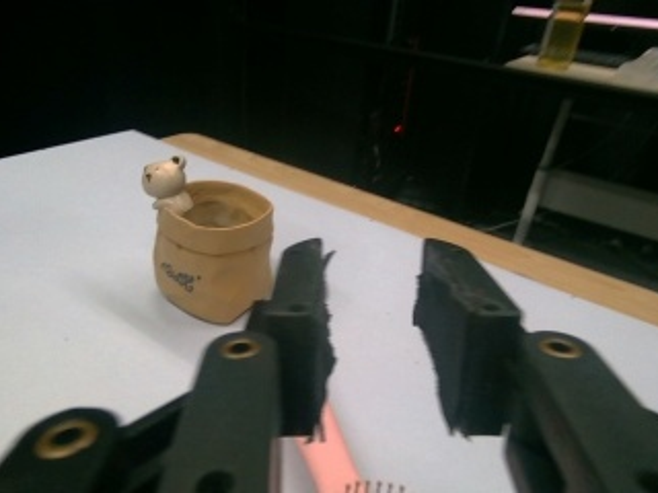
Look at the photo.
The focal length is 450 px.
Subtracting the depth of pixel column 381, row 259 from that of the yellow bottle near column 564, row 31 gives 656 millimeters.
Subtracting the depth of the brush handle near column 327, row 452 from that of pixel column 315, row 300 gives -132 millimeters.
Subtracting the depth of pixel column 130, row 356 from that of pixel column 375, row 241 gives 151 millimeters.
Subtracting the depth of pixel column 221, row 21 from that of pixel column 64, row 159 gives -822 millimeters.
